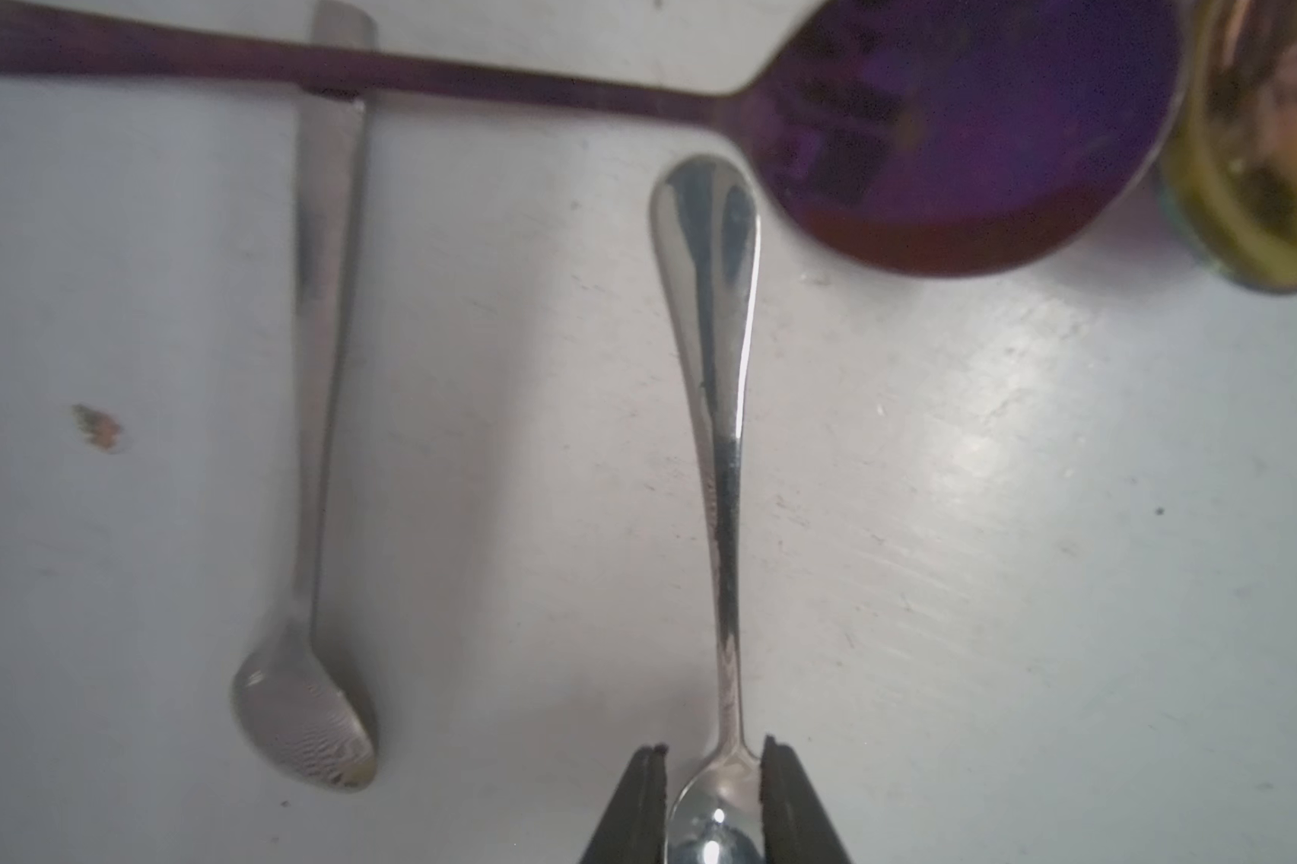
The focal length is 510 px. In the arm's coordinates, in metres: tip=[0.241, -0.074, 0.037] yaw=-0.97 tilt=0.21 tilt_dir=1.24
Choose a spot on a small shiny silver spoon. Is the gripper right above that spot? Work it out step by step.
Small shiny silver spoon: pixel (713, 373)
Going straight down, the gripper lands at: (703, 670)
Offset right in the picture ~ 0.002 m
Offset up in the picture ~ 0.064 m
Picture right, in the arm's axes = (cos(yaw), sin(yaw)) = (cos(-0.97), sin(-0.97)) = (0.565, -0.825)
Picture up, in the arm's axes = (-sin(yaw), cos(yaw)) = (0.825, 0.565)
Move = offset right * picture right + offset up * picture up = 0.002 * (0.565, -0.825) + 0.064 * (0.825, 0.565) = (0.054, 0.035) m
New position = tip + move = (0.241, -0.074) + (0.054, 0.035) = (0.295, -0.039) m
Distance to move = sqrt(0.054**2 + 0.035**2) = 0.064 m
Lined up (within 0.02 m)? 0.064 >= 0.02, so no
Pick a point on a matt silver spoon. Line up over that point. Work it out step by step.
Matt silver spoon: pixel (321, 373)
Going straight down, the gripper lands at: (703, 670)
Offset right in the picture ~ -0.080 m
Offset up in the picture ~ 0.063 m
Picture right, in the arm's axes = (cos(yaw), sin(yaw)) = (cos(-0.97), sin(-0.97)) = (0.565, -0.825)
Picture up, in the arm's axes = (-sin(yaw), cos(yaw)) = (0.825, 0.565)
Move = offset right * picture right + offset up * picture up = -0.080 * (0.565, -0.825) + 0.063 * (0.825, 0.565) = (0.007, 0.102) m
New position = tip + move = (0.241, -0.074) + (0.007, 0.102) = (0.248, 0.028) m
Distance to move = sqrt(0.007**2 + 0.102**2) = 0.102 m
Lined up before the move (within 0.02 m)? 0.102 >= 0.02, so no
